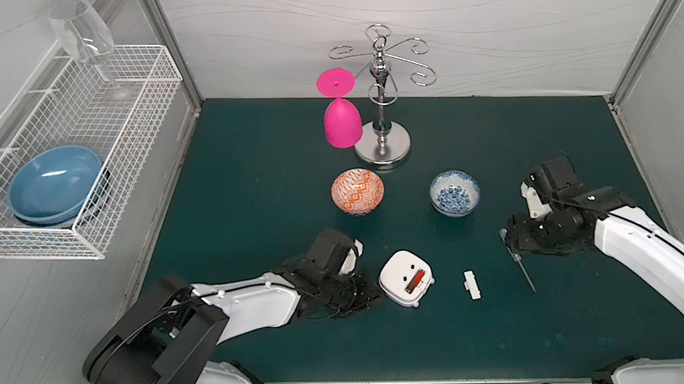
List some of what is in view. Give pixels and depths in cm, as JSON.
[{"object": "white battery cover", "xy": [471, 285], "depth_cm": 90.3}, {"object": "blue ceramic bowl", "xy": [50, 184], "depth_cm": 62.6}, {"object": "pink plastic goblet", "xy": [343, 119], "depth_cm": 92.4}, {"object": "blue white patterned bowl", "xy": [452, 193], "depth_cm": 102.4}, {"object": "chrome glass holder stand", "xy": [382, 142], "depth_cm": 111.0}, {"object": "orange patterned bowl", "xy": [359, 190], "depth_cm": 102.3}]
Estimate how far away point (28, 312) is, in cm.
68.3
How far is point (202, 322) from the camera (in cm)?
45.3
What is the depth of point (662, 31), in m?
1.069
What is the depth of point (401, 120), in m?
1.166
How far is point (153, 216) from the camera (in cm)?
105.2
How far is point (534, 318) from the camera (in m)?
0.864
